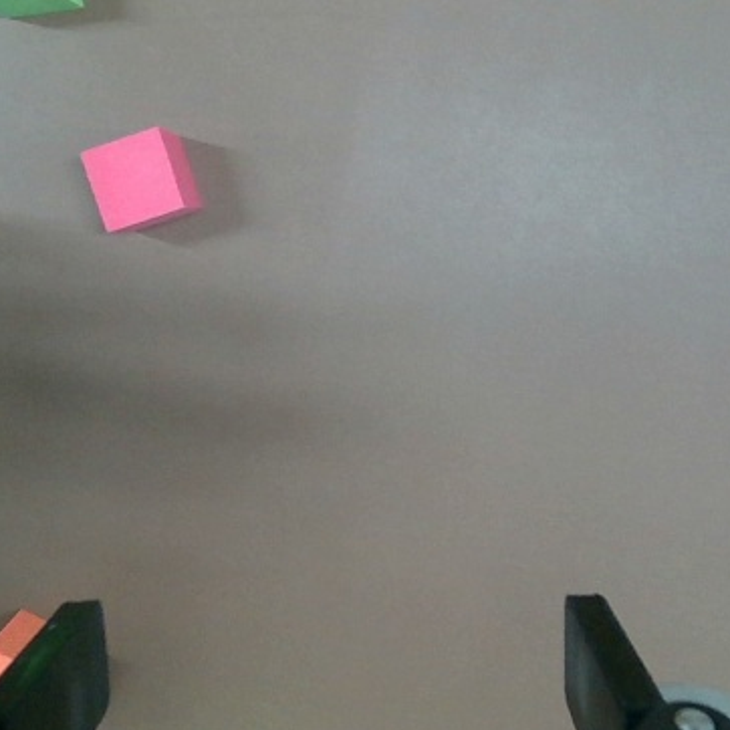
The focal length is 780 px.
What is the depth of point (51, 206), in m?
0.617
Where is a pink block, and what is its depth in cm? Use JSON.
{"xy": [140, 174], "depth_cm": 55.4}
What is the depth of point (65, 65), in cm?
60.4
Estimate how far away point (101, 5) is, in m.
0.598
